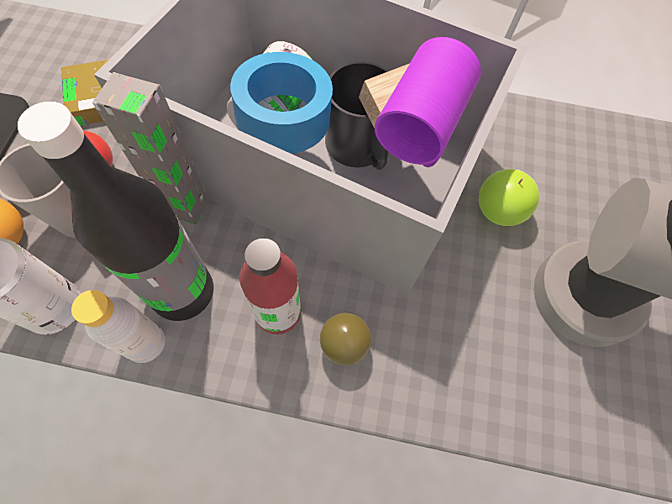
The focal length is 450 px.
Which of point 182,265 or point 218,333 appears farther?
point 218,333

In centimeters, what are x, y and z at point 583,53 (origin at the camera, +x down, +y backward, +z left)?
(-86.4, -196.1, -107.6)

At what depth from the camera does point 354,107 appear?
0.637 metres

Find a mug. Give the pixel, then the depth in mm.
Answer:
(428, 100), 411 mm

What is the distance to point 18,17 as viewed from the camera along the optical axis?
28.31 inches

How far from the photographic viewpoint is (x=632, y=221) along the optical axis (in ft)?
1.306

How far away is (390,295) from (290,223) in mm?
150

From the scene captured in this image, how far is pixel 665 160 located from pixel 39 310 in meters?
0.825

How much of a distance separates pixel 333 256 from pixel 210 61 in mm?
315

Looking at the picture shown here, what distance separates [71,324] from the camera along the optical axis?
520 mm

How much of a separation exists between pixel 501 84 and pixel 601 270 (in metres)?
0.212

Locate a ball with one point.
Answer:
[345,338]

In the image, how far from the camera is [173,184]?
493 mm

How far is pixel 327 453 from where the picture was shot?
4.154 feet

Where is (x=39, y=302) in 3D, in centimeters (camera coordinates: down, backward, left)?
(5.1, -45.3, 29.9)

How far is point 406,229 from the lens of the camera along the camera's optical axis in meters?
0.421

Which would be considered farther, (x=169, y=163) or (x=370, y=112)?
(x=370, y=112)

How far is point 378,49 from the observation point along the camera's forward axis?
582 mm
